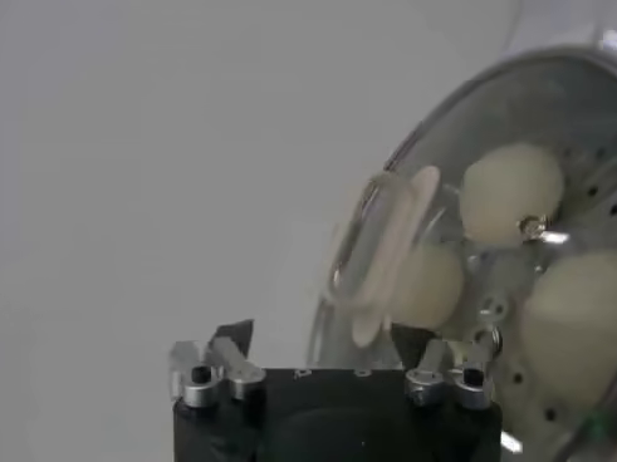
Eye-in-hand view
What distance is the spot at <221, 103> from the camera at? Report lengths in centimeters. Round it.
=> 55cm
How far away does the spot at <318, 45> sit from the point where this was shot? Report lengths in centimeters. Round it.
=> 60cm
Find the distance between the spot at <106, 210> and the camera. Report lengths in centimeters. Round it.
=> 50cm
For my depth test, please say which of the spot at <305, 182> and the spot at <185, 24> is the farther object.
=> The spot at <305, 182>
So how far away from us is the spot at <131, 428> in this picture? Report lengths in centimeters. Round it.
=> 53cm
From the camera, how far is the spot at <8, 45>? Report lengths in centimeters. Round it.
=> 46cm
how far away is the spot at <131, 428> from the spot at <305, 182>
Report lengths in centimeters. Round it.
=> 41cm
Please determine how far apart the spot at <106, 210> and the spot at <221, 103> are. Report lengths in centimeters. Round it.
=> 20cm
